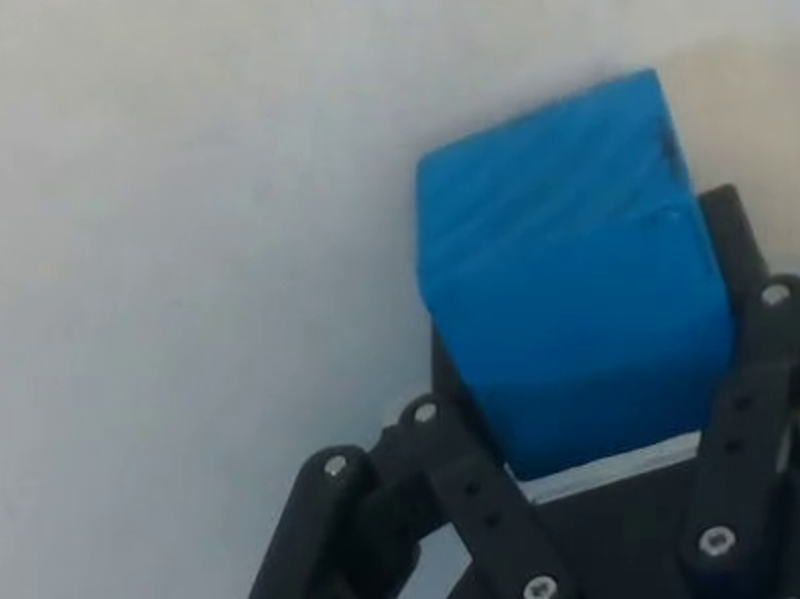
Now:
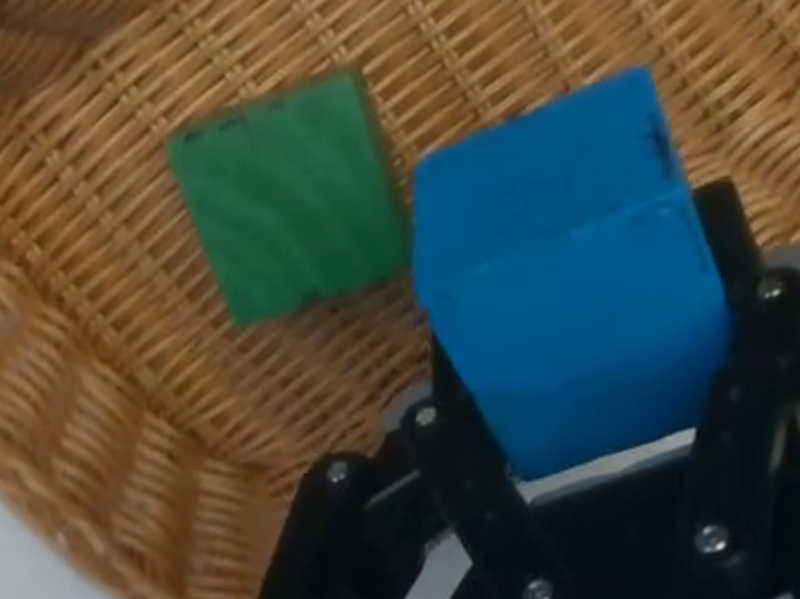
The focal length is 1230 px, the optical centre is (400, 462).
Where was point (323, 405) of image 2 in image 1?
out of view
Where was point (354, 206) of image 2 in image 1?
out of view
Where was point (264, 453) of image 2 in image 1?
out of view
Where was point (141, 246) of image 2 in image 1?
out of view
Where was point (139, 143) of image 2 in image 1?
out of view
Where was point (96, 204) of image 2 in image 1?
out of view
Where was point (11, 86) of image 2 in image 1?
out of view
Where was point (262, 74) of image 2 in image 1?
out of view
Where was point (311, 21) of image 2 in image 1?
out of view
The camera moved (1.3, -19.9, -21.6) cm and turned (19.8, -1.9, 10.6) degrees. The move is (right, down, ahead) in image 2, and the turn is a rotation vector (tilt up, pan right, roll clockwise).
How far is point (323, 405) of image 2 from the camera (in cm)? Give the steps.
Same point in image 1: out of view, so can't triangulate
Depth ≈ 37.9 cm
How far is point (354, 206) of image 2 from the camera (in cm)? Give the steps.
Same point in image 1: out of view, so can't triangulate
Depth ≈ 30.3 cm
